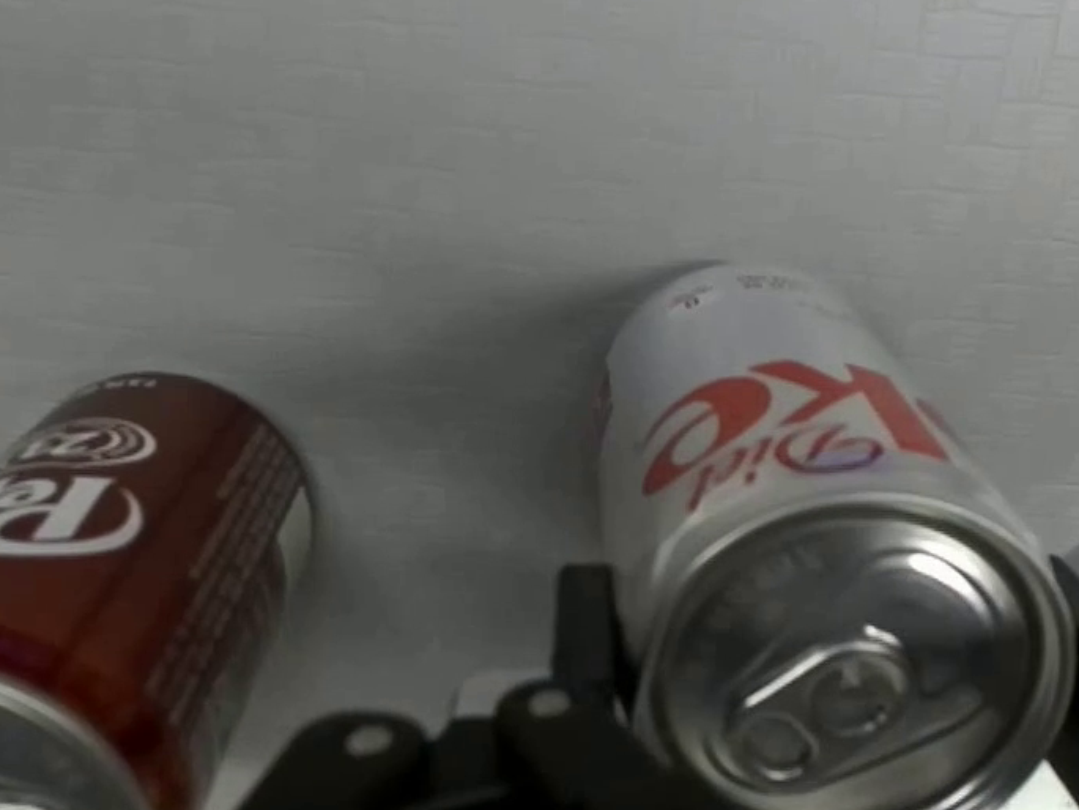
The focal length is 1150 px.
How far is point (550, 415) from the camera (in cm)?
23.5
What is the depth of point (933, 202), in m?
0.22
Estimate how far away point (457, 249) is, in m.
0.22
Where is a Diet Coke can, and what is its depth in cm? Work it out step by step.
Position in the image: (827, 579)
Opposite edges: (634, 700), (957, 447)
Span in pixels = sqrt((957 - 634)^2 + (700 - 447)^2) = 410 px
True span ≈ 5.3 cm
Depth = focal length * true span / span in pixels = 1150 * 5.3 / 410 = 14.9 cm
